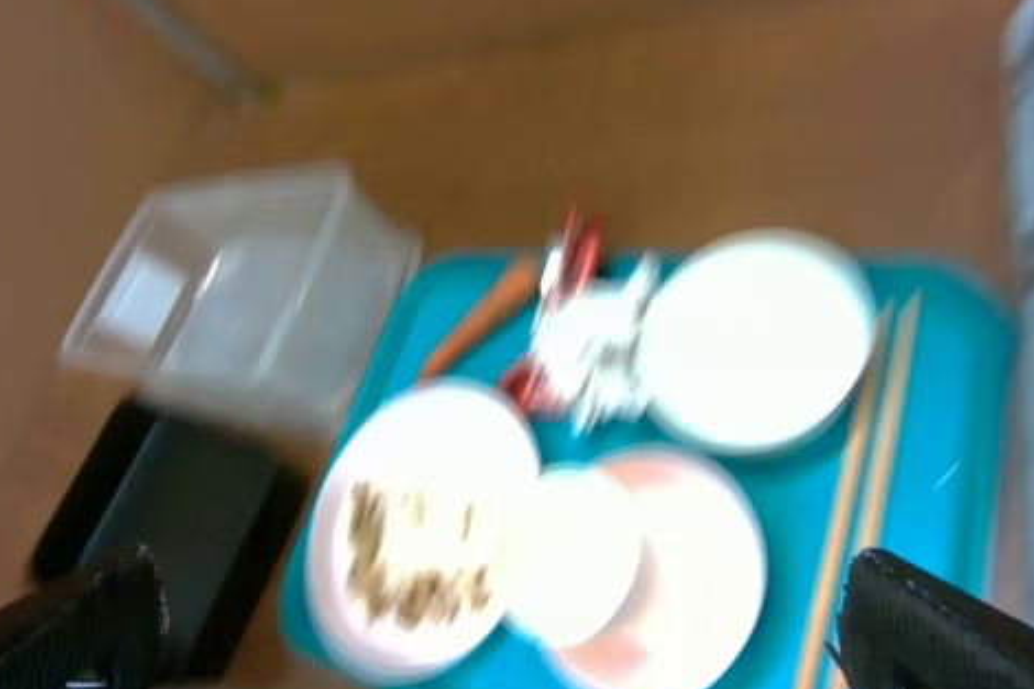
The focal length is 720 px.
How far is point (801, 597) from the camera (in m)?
0.344
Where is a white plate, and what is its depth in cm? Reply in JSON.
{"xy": [445, 439], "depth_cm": 49.5}
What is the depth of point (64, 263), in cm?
90.3
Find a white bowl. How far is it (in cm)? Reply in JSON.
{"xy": [757, 318], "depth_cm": 38.4}
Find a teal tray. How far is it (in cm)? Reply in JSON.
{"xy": [498, 685], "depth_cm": 40.3}
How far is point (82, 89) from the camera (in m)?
0.893
